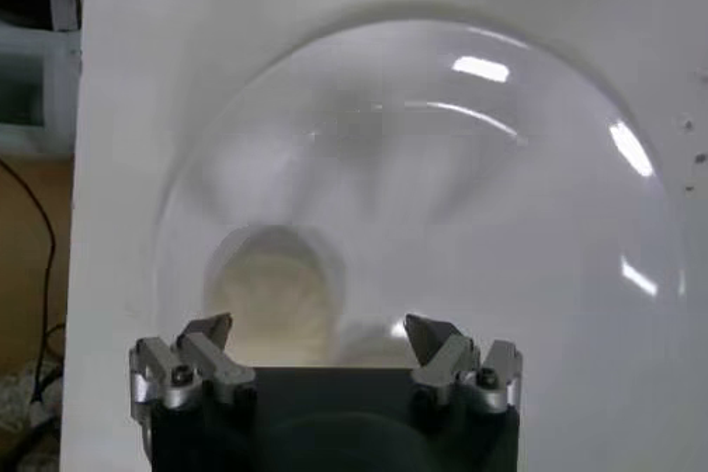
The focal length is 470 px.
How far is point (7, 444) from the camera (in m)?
1.01
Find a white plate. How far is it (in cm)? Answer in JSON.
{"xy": [422, 142], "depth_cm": 29.4}
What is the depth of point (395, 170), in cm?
29.6
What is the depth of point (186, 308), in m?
0.29
